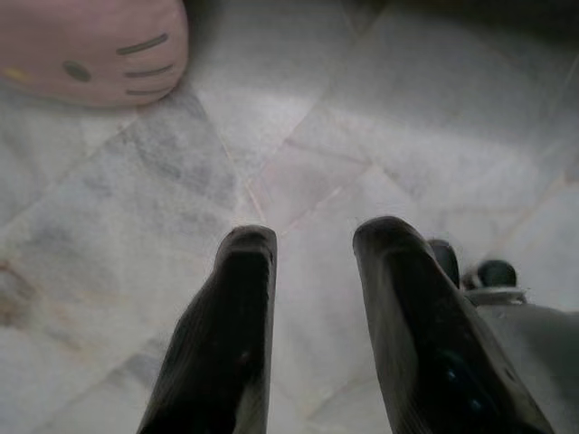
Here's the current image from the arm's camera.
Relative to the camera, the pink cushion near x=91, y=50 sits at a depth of 0.47 metres.
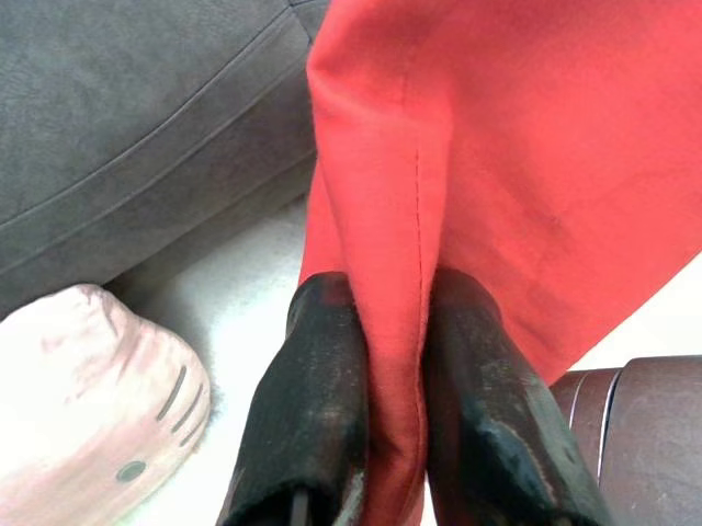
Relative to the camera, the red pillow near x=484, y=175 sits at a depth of 0.09 metres.
